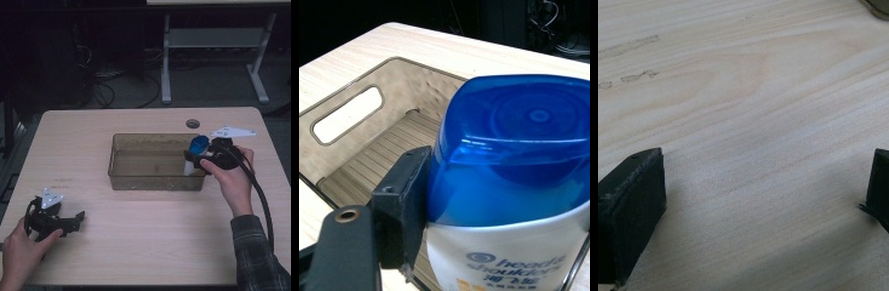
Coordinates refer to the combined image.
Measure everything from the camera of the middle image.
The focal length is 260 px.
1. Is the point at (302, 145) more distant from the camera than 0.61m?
no
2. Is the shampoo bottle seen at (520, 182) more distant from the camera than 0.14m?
no
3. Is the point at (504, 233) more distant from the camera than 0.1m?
no
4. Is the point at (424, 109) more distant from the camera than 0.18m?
yes
